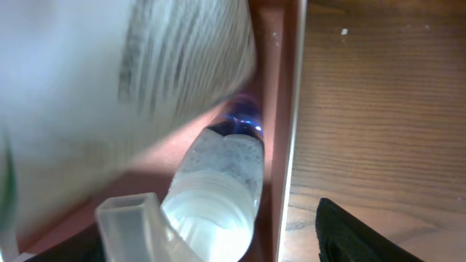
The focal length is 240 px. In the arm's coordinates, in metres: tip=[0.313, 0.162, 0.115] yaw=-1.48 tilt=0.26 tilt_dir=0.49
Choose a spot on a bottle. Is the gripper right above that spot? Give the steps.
Bottle: at (211, 203)
Going straight down, the gripper lands at: (245, 142)
Gap right in the picture ~ -0.010 m
Gap up in the picture ~ 0.000 m
Picture right, in the arm's axes = (cos(yaw), sin(yaw)) = (cos(-1.48), sin(-1.48)) = (0.091, -0.996)
Picture up, in the arm's axes = (-sin(yaw), cos(yaw)) = (0.996, 0.091)
Move = gap right * picture right + gap up * picture up = -0.010 * (0.091, -0.996) + 0.000 * (0.996, 0.091) = (-0.001, 0.010) m
Goal = tip + move = (0.313, 0.162) + (-0.001, 0.010) = (0.312, 0.172) m
Length of the move = sqrt((-0.001)**2 + 0.010**2) = 0.010 m
Lined up (within 0.02 m)? 0.010 < 0.02, so yes
